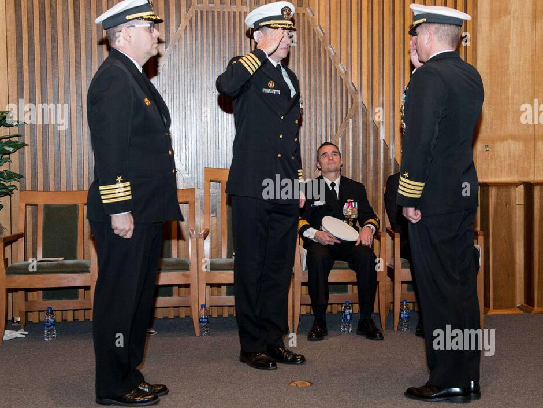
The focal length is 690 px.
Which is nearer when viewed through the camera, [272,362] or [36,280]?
[272,362]

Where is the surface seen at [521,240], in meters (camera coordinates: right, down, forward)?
(2.08, 0.30, 5.69)

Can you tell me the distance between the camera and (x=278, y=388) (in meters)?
3.37

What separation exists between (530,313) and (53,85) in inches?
160

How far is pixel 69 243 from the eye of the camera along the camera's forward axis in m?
5.23

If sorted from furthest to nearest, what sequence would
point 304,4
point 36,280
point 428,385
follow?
1. point 304,4
2. point 36,280
3. point 428,385

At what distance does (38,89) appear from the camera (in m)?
5.28

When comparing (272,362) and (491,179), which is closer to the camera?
(272,362)

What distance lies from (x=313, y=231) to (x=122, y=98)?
87.0 inches

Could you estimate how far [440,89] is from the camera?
2.93m

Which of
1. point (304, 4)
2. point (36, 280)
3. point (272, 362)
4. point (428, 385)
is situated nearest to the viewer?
point (428, 385)

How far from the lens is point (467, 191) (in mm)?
3026

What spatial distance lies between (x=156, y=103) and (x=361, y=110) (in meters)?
2.80

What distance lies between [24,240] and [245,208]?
7.12 ft

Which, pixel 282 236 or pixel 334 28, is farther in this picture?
pixel 334 28

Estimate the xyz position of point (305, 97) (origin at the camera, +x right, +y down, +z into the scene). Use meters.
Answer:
(0.28, -0.85, 5.53)

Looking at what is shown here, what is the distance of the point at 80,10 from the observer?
209 inches

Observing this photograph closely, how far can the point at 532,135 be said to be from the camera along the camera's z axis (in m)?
5.74

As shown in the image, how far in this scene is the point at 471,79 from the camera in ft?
9.94

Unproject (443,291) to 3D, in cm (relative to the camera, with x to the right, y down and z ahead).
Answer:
(76, 39, 304)

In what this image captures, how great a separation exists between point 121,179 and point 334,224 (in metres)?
2.26

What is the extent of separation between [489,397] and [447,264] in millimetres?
695

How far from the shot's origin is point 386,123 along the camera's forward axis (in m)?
5.64
